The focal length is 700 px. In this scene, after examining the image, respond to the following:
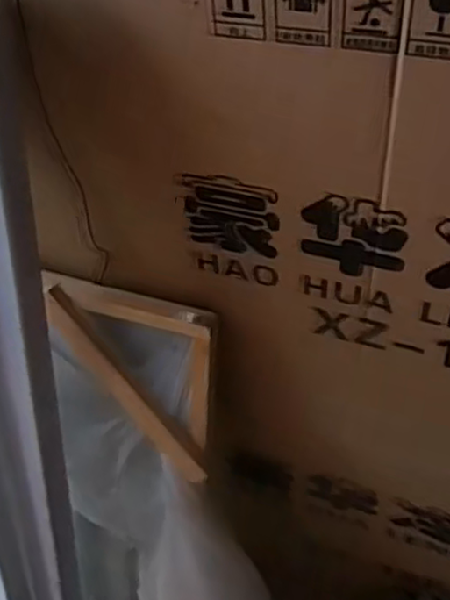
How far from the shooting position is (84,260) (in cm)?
76.9

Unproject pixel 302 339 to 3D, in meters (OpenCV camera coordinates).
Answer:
(0.091, 0.045, 0.855)

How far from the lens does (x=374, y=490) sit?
969 mm

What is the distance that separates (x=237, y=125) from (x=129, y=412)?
0.402 m

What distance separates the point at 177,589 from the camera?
94.4 centimetres

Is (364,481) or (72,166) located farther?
(364,481)

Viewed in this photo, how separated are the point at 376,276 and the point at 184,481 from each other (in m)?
0.370

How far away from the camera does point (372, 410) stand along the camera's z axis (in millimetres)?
911

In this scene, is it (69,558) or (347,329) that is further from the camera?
(69,558)

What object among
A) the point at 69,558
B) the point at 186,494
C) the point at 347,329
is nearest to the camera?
the point at 347,329

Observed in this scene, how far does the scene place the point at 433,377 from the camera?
2.871ft

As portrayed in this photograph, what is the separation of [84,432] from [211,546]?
0.731 ft

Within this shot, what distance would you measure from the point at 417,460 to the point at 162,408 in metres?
0.339

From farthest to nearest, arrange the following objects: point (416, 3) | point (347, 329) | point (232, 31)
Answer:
point (347, 329), point (232, 31), point (416, 3)

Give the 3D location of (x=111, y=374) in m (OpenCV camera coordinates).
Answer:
(-0.132, 0.084, 0.821)

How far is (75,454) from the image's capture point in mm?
882

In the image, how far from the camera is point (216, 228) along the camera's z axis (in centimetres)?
67.3

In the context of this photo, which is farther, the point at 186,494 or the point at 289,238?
the point at 186,494

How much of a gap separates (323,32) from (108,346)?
1.491 feet

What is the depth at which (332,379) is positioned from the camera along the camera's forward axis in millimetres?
889

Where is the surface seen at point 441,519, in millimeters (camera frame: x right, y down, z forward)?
(264, 265, 914)

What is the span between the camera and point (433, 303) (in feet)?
2.145

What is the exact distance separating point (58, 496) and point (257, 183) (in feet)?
1.319
